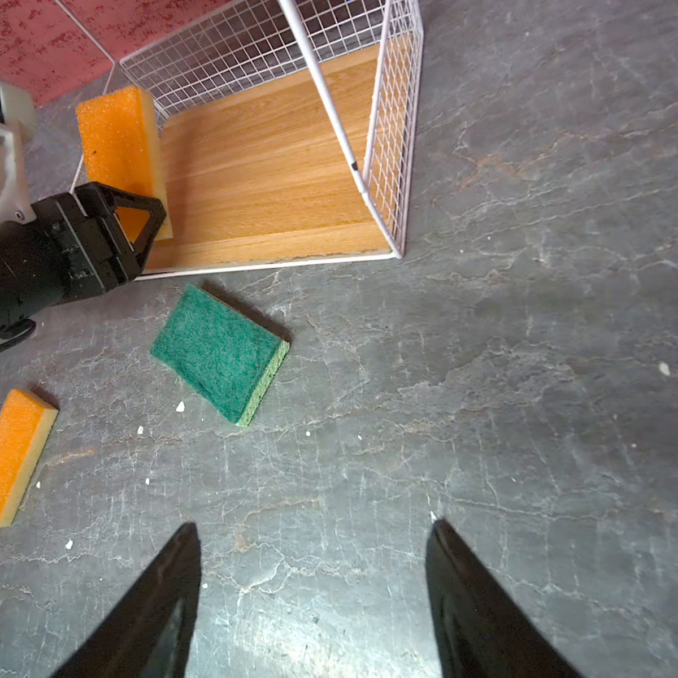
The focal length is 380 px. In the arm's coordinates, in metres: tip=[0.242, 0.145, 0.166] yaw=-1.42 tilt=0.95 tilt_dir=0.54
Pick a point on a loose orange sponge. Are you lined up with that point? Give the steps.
Loose orange sponge: at (9, 458)
Where the gripper would land if lowered straight down: (429, 515)
Gap right in the image: about -0.409 m
Gap up in the image: about 0.044 m
Image right, in the arm's axes = (cos(yaw), sin(yaw)) = (cos(-1.42), sin(-1.42)) = (0.150, -0.989)
Image up, in the arm's axes = (-sin(yaw), cos(yaw)) = (0.989, 0.150)
Move = gap right * image right + gap up * image up = -0.409 * (0.150, -0.989) + 0.044 * (0.989, 0.150) = (-0.018, 0.411) m
Goal = tip + move = (0.242, 0.145) + (-0.018, 0.411) = (0.224, 0.556) m
Distance to move = sqrt((-0.018)^2 + 0.411^2) = 0.411 m
Lined up (within 0.02 m)? 0.411 >= 0.02, so no
